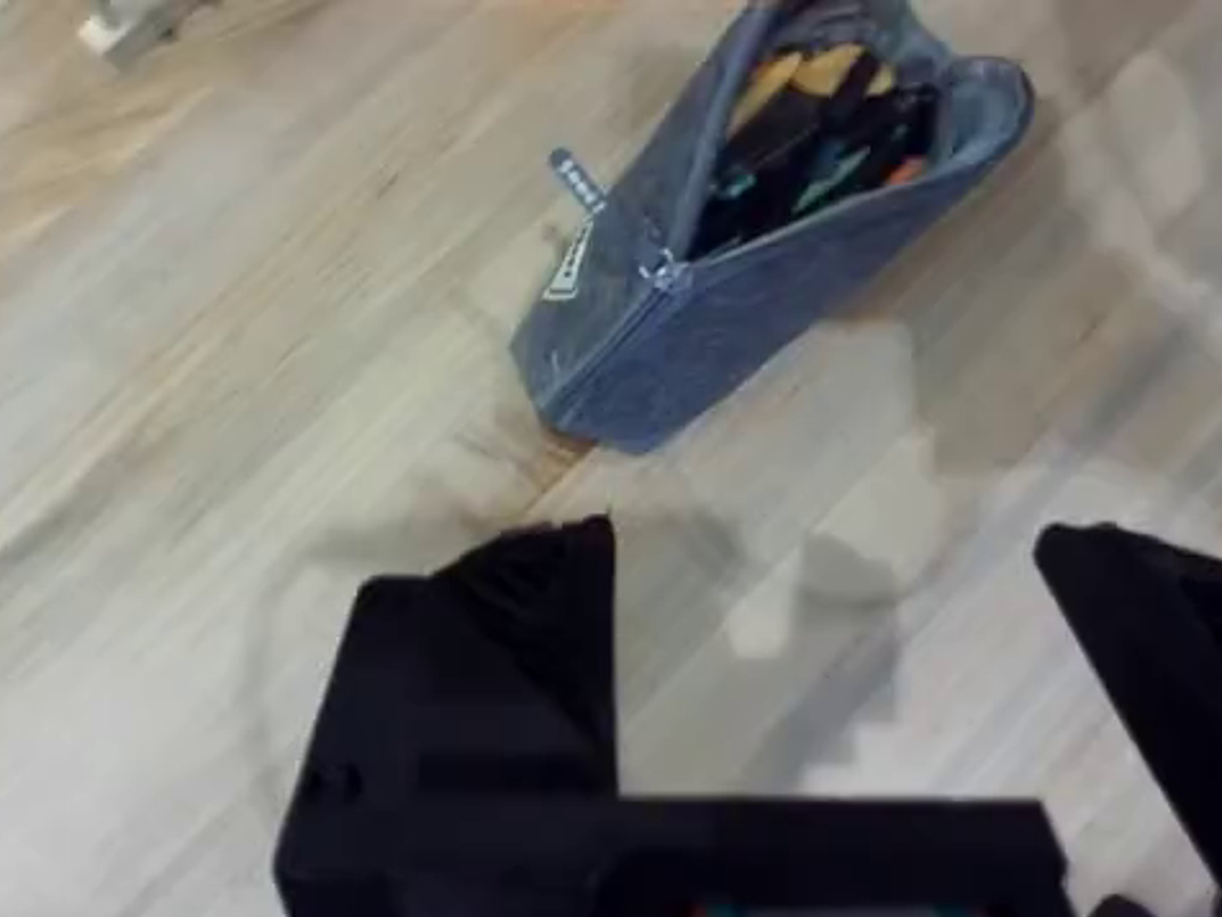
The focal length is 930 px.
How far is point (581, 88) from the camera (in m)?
0.422
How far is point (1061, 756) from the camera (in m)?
0.401
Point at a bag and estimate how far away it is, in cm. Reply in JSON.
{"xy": [655, 322], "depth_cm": 32.3}
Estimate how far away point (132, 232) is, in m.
0.397
